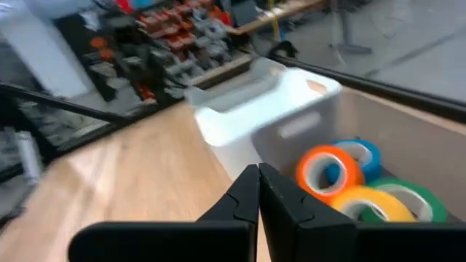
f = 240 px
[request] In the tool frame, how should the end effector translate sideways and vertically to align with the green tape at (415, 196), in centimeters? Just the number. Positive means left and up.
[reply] -14.8, -6.8
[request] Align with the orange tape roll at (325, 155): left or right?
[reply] right
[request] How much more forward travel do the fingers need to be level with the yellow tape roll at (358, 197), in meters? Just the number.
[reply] 0.070
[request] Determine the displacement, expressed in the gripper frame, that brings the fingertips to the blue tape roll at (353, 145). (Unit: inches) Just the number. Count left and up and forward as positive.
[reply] -5.3, -2.3, 6.4
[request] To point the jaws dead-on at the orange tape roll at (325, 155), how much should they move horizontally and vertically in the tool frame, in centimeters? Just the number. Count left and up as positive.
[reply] -8.9, -5.7
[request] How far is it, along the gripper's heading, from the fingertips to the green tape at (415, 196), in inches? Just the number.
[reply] 2.9
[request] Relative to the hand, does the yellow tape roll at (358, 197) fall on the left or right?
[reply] right
